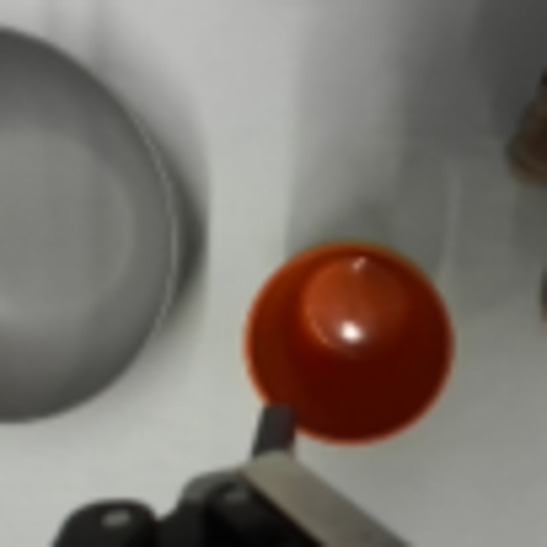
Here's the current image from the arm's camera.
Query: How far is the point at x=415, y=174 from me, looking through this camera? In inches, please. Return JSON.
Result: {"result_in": 13.0}
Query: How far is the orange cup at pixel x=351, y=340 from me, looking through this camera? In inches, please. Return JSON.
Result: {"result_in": 13.1}
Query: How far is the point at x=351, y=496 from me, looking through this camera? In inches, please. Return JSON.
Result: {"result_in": 13.9}
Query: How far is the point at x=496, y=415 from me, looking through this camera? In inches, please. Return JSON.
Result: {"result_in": 13.3}
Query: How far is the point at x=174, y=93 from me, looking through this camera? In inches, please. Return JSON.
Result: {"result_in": 13.6}
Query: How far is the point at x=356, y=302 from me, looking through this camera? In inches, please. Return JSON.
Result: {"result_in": 13.0}
